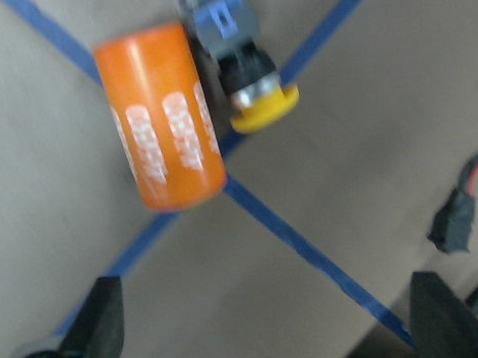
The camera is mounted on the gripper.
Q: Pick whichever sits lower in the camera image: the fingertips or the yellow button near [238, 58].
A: The fingertips are lower in the camera image.
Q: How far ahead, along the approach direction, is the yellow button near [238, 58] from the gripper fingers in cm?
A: Close to 8.1 cm.
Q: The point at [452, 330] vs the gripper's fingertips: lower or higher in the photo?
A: The point at [452, 330] is lower in the photo.
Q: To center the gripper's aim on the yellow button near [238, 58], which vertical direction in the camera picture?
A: Up, in its own frame.
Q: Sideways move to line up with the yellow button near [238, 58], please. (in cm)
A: Roughly 0.7 cm left for the yellow button near [238, 58].
